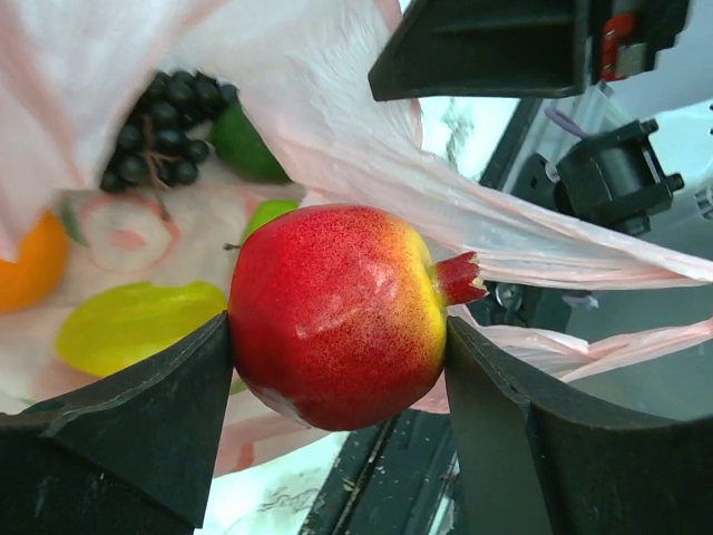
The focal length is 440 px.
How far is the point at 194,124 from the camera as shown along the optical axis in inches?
12.54

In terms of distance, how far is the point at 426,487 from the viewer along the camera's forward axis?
0.338 m

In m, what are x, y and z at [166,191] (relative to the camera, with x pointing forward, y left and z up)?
(0.320, 0.142, 0.060)

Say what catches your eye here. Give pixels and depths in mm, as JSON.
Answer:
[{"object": "red-and-yellow fake fruit", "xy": [333, 312], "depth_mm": 114}, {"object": "yellow fruit", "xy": [134, 323], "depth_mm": 251}]

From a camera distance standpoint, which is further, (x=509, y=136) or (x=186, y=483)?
(x=509, y=136)

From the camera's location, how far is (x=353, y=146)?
0.197 meters

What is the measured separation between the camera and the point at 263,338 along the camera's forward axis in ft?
0.389

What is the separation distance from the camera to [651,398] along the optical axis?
0.464 meters

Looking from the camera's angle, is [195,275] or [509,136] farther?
[509,136]

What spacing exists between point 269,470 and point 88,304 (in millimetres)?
156

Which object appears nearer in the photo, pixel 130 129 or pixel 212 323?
pixel 212 323

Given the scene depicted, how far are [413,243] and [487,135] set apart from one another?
404 millimetres

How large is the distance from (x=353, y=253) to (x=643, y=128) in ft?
1.037

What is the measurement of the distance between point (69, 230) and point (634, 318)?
1.817 ft

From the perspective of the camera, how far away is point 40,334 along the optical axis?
0.866 feet

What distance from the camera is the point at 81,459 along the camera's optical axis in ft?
0.211

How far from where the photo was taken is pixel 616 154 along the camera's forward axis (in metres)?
0.336

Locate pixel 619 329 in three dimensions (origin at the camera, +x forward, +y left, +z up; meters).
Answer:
(0.478, -0.288, -0.062)
